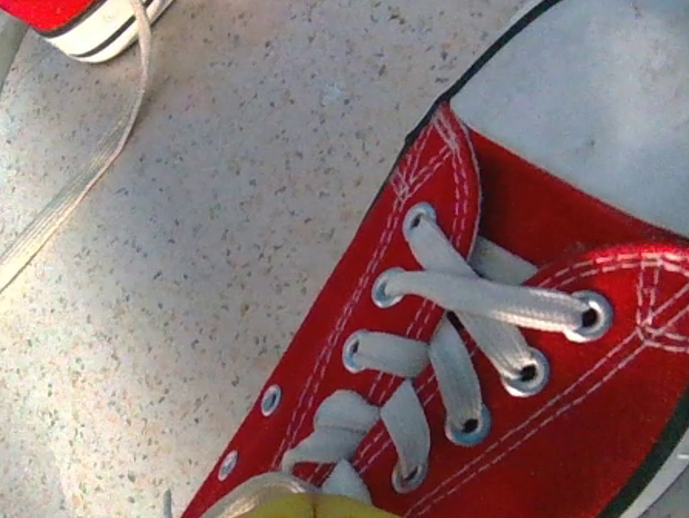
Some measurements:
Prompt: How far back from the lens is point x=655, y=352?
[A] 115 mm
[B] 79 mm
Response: [A]

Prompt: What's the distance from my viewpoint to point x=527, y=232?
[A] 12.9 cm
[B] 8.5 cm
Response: [A]

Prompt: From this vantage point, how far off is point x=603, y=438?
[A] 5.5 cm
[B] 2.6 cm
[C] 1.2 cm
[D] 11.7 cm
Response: [D]

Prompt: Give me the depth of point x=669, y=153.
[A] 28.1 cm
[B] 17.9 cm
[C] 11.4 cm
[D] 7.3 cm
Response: [C]

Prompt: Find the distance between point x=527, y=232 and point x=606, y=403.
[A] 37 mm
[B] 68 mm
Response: [A]

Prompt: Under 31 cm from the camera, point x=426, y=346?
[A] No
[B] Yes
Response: [B]

